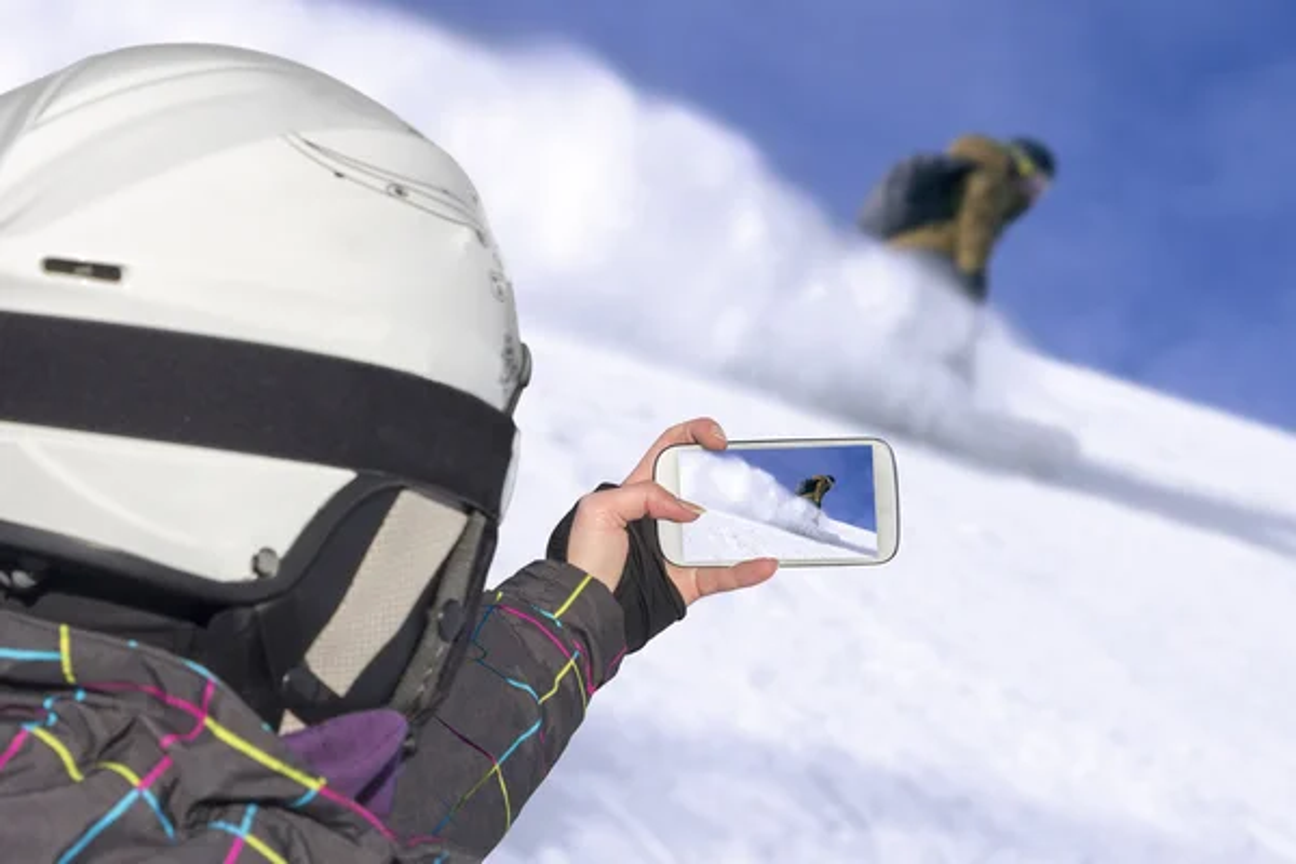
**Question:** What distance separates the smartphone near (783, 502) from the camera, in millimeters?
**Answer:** 1320 mm

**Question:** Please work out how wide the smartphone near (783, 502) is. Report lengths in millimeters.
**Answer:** 73 mm

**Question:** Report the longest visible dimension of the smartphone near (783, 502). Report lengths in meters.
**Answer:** 0.143 m

